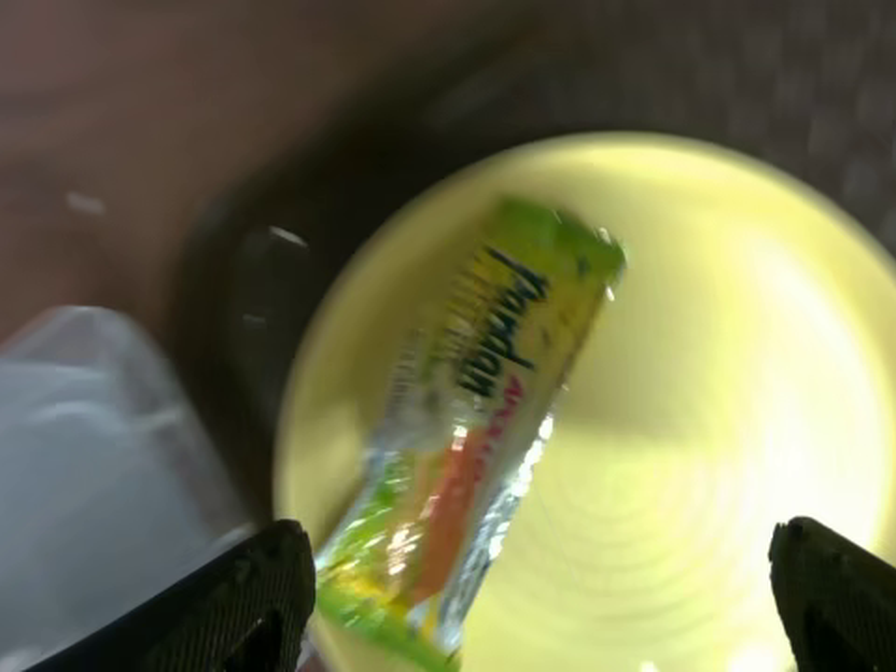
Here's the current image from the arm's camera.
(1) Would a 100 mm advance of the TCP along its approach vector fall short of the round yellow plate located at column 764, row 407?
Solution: No
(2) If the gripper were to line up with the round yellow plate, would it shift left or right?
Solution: Right
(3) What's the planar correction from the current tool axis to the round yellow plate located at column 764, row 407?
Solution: Right: 67 mm, down: 25 mm
